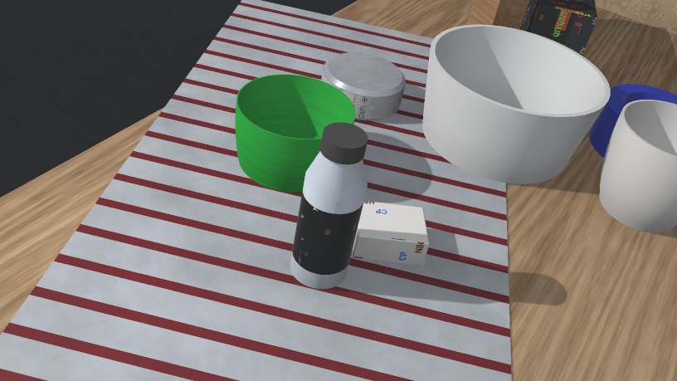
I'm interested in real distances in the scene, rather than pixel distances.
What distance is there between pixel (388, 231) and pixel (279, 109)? approximately 179 millimetres
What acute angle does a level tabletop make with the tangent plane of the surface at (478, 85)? approximately 81°
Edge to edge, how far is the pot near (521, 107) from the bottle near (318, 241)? approximately 170 millimetres
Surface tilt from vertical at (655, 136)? approximately 6°
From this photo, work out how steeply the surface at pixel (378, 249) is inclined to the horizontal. approximately 90°
